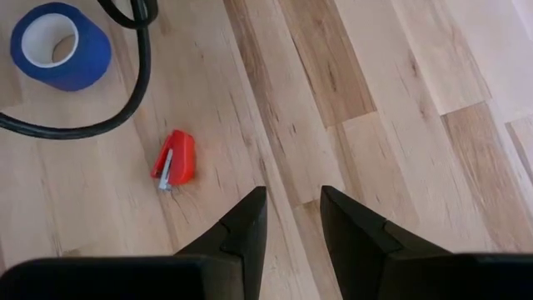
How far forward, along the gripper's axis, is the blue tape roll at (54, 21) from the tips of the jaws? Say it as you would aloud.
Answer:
Thirteen centimetres.
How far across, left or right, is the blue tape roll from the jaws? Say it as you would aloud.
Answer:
Left by eighteen centimetres.
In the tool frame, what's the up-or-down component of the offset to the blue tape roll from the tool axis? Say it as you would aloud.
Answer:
Up by eight centimetres.
